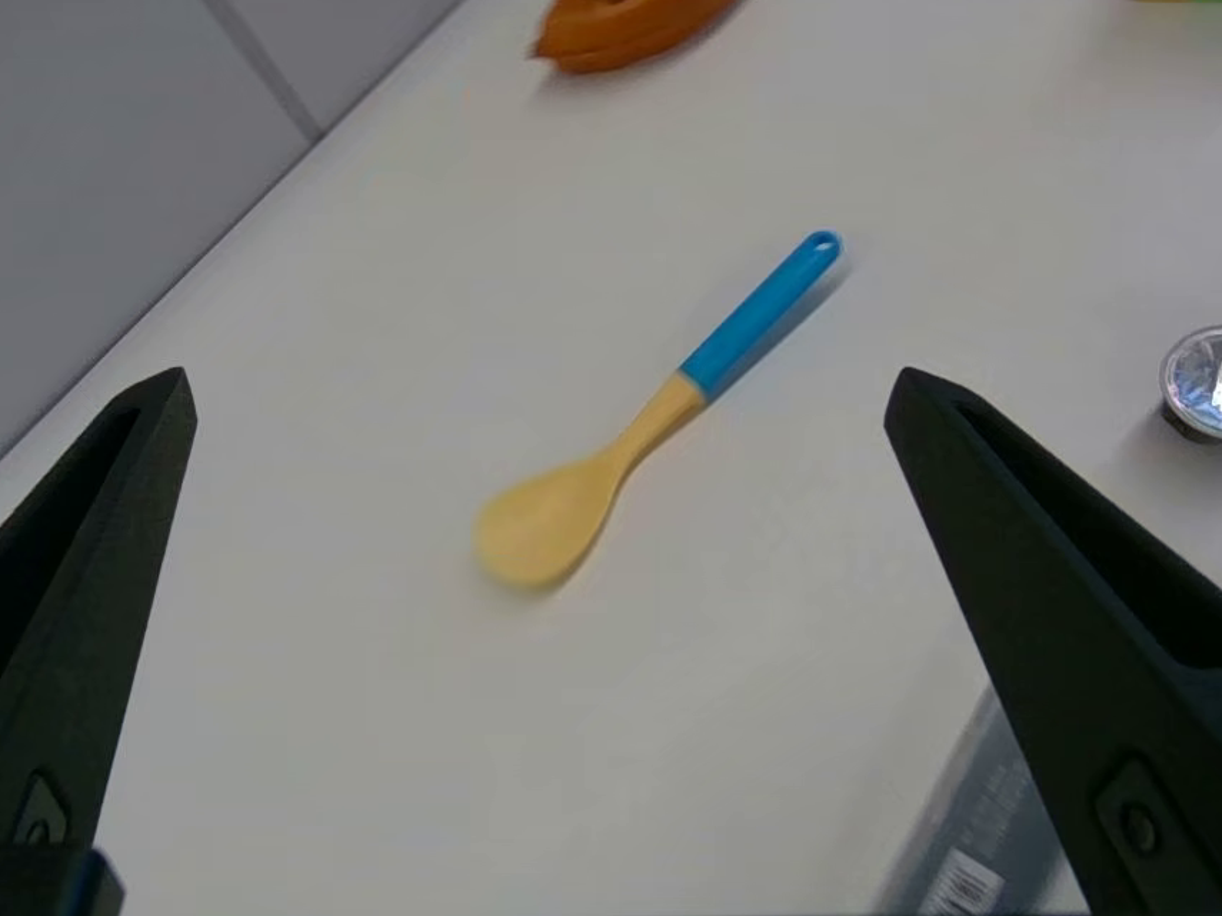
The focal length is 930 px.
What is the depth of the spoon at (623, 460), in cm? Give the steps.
Actual size: about 17.7 cm
Edge pixels: (488, 574), (839, 281)
Size in pixels = sqrt((839 - 488)^2 + (574 - 281)^2) = 457 px
Depth = focal length * actual size / size in pixels = 930 * 17.7 / 457 = 36.0 cm
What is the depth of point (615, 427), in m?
0.367
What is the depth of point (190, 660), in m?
0.394
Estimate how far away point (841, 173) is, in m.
0.376
